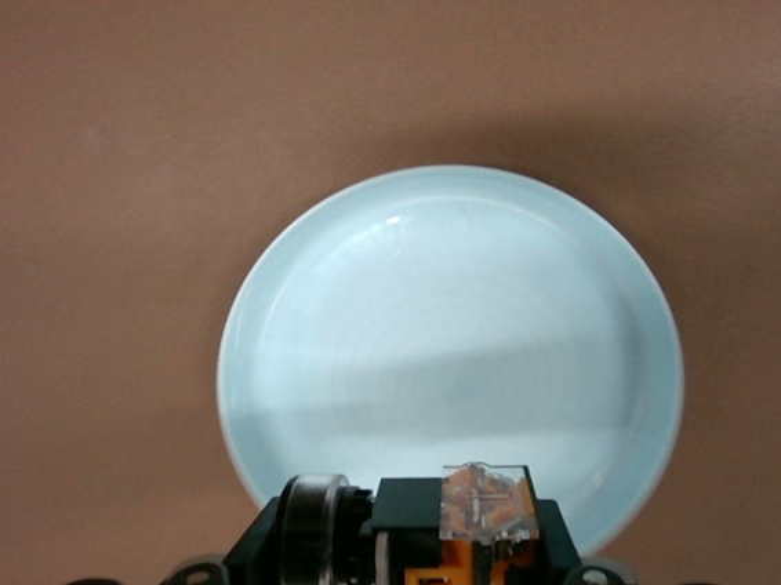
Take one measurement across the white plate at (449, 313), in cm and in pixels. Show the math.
True span ≈ 17.8 cm
Opposite edges: (231, 314), (683, 382)
Span in pixels = √((683 - 231)² + (382 - 314)²) = 457 px
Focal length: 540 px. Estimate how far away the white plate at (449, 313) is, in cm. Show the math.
Depth = focal length × true span / span in pixels = 540 × 17.8 / 457 = 21.0 cm
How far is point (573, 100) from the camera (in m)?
0.199
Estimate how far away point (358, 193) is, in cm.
19.3
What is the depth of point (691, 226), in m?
0.213
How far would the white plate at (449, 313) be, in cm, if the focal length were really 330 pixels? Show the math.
Depth = focal length × true span / span in pixels = 330 × 17.8 / 457 = 12.9 cm
